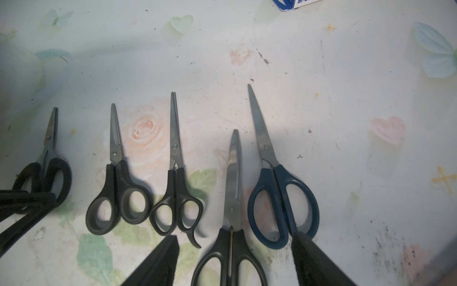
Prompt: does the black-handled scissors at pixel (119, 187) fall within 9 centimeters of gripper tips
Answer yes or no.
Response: no

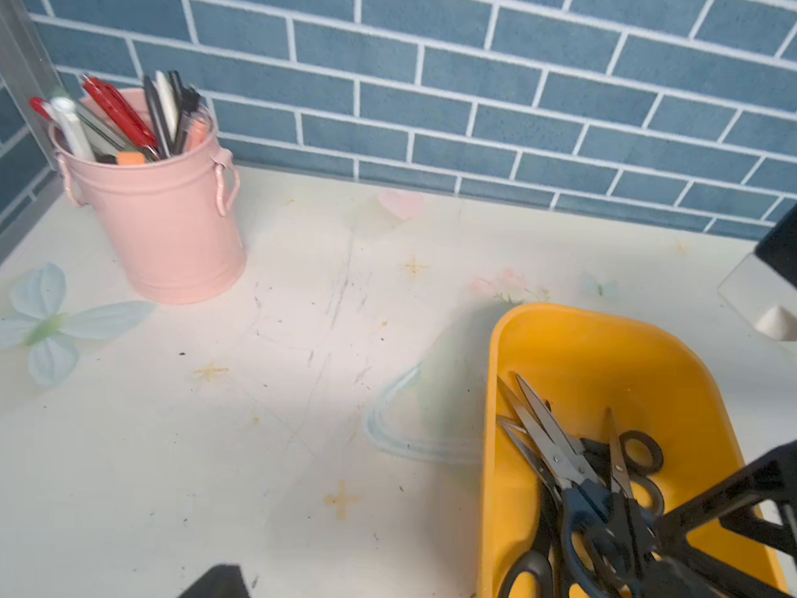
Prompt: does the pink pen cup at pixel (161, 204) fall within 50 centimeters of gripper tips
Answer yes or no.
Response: yes

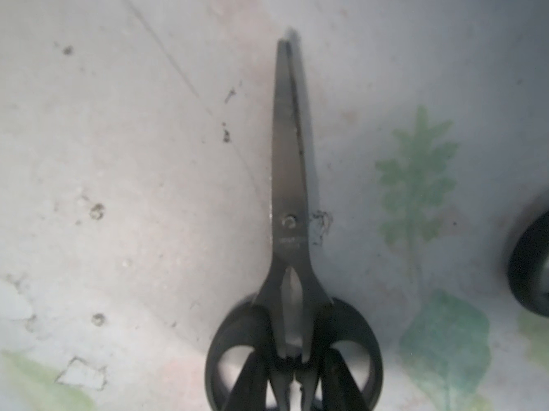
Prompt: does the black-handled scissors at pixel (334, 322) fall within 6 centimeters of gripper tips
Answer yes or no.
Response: yes

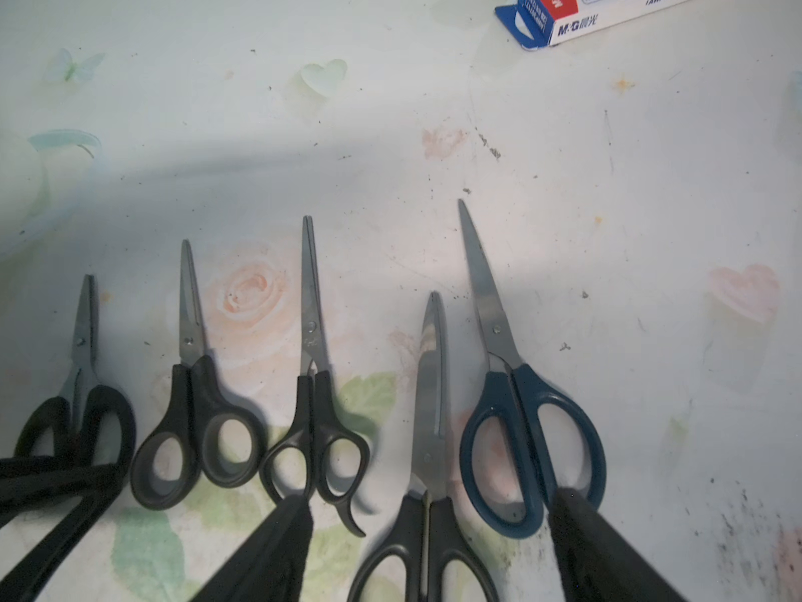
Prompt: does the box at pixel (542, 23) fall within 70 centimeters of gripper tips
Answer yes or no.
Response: yes

